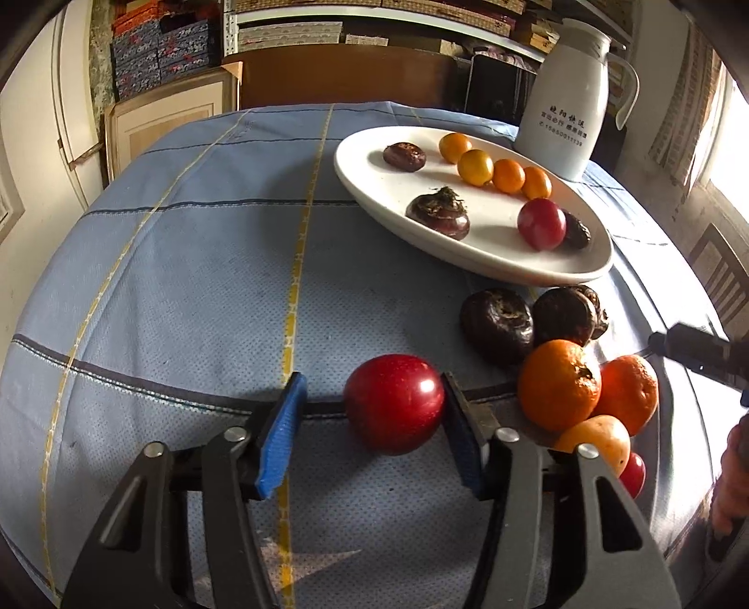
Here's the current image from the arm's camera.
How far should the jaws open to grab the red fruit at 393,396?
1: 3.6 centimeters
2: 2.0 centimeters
1
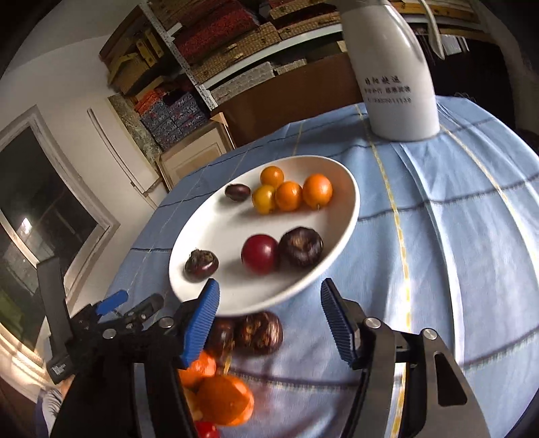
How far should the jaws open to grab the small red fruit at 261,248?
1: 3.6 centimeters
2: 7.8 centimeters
1
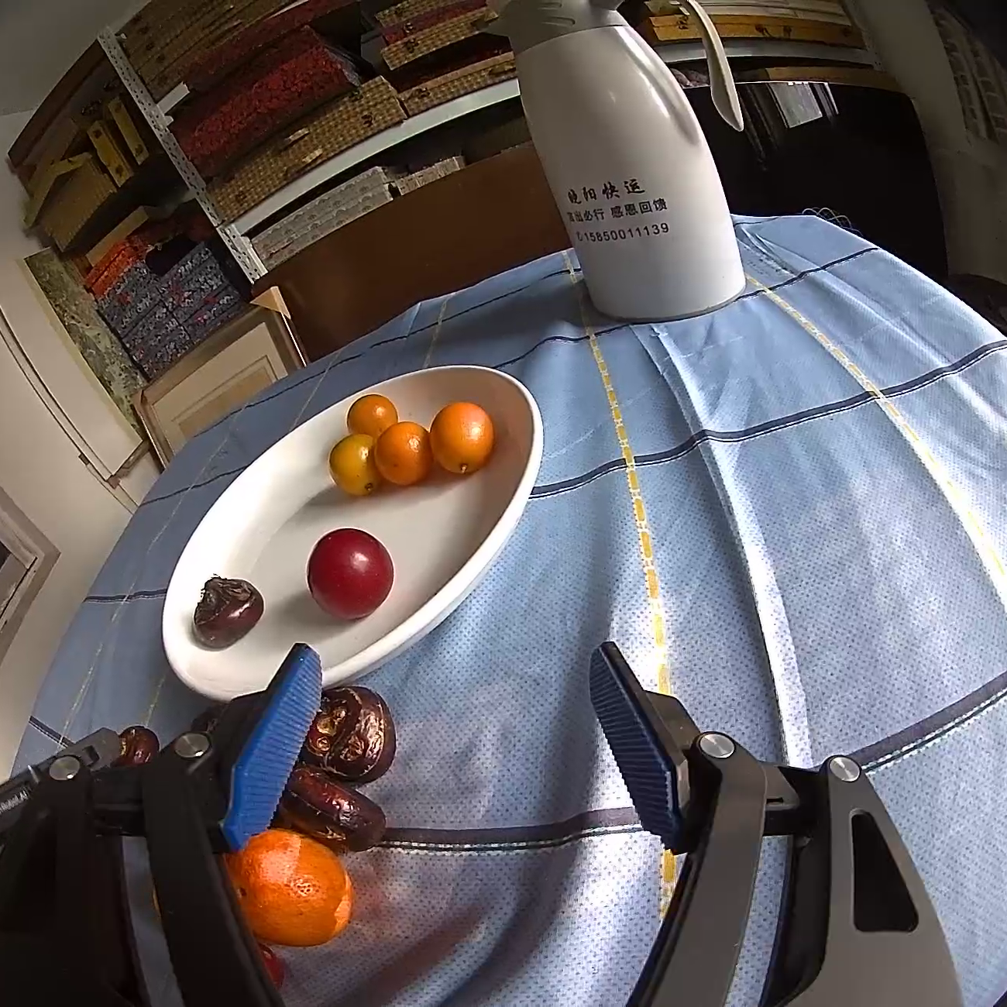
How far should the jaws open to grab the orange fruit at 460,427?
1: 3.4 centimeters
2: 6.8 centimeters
1
